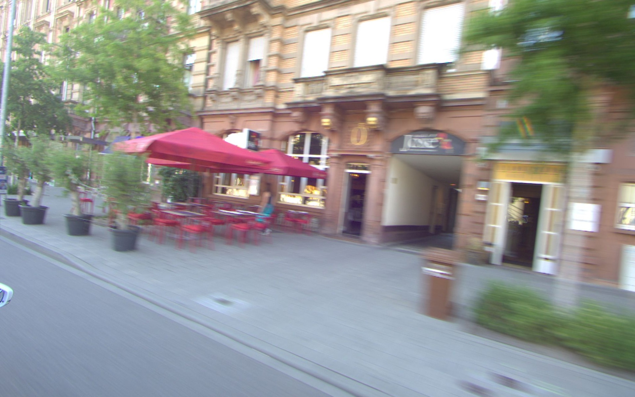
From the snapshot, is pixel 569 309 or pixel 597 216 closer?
pixel 569 309

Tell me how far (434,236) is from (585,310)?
47.9ft

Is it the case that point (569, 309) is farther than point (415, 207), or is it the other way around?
point (415, 207)

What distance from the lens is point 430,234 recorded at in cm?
1853

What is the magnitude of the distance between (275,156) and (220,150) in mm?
2888

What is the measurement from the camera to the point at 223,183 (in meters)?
15.1

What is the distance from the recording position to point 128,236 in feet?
20.6

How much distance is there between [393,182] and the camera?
1197 centimetres

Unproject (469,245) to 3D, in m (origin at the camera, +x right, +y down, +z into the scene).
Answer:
(4.38, 1.06, 9.48)

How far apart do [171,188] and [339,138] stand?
8.25 meters

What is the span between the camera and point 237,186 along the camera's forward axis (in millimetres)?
17493

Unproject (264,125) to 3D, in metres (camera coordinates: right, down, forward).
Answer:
(-2.22, -3.22, 13.39)

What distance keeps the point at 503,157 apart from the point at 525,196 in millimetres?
2628

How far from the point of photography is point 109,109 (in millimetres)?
9446

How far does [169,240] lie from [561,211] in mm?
10004

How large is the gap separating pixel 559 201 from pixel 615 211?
1.14 meters

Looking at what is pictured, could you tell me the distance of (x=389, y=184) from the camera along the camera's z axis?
38.1ft

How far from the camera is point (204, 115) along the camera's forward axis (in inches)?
595

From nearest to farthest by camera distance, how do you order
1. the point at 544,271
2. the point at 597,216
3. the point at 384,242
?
1. the point at 597,216
2. the point at 544,271
3. the point at 384,242

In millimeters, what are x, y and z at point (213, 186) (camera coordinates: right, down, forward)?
(-4870, -921, 15129)

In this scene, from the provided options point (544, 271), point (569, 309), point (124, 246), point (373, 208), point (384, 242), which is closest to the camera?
point (569, 309)

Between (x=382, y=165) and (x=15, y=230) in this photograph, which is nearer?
(x=15, y=230)

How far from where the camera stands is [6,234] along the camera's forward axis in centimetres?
706
